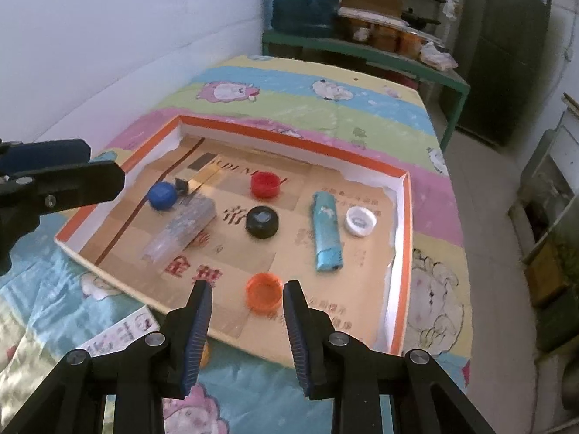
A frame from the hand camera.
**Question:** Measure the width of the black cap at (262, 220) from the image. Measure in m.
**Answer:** 0.030m.

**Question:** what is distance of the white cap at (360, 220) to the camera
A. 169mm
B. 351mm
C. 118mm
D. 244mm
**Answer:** D.

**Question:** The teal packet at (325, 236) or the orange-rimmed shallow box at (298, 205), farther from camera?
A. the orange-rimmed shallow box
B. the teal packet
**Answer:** A.

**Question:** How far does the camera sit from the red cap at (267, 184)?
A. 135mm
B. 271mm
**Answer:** B.

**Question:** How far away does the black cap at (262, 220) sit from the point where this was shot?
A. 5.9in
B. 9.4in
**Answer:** B.

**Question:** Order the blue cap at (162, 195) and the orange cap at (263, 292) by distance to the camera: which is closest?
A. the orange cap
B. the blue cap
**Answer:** A.

